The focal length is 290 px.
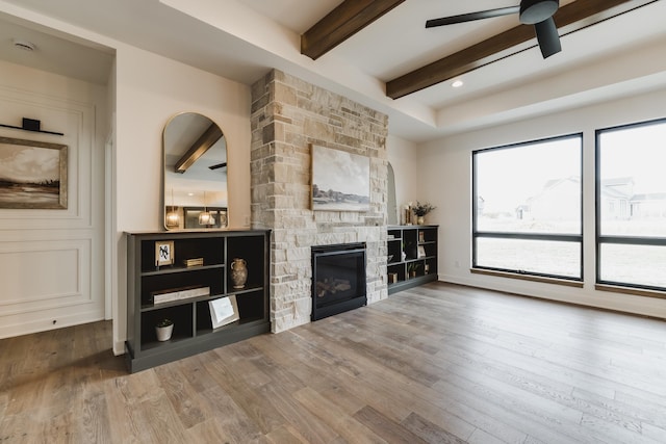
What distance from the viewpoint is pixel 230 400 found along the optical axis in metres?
2.01

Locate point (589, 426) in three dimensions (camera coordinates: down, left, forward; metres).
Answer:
(1.23, -1.54, 1.75)

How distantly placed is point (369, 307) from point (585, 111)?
413 cm

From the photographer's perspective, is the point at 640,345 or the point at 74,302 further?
the point at 74,302

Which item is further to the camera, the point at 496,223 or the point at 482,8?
the point at 496,223

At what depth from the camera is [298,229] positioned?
337cm

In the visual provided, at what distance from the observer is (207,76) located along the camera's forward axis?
3184 millimetres

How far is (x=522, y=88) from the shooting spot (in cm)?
409

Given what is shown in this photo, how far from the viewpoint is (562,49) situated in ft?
10.5

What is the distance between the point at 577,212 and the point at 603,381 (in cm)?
292

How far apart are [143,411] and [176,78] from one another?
2.92 metres

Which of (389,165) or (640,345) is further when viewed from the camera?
(389,165)

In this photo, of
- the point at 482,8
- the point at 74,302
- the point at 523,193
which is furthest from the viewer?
the point at 523,193

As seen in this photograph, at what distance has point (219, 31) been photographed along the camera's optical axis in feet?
8.20

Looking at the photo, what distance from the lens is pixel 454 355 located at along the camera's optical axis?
264 cm

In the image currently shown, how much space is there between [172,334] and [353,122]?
325 centimetres

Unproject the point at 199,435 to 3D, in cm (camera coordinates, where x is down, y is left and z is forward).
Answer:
(124, 77, 169)

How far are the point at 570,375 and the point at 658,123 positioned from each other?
3665 mm

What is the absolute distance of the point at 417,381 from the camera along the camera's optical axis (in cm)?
224

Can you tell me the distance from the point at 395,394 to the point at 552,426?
36.4 inches

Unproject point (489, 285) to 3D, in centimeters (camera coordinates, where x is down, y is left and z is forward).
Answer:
(110, -271, 505)

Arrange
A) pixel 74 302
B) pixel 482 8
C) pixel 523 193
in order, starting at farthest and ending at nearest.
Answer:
1. pixel 523 193
2. pixel 74 302
3. pixel 482 8

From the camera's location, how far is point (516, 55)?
333 cm
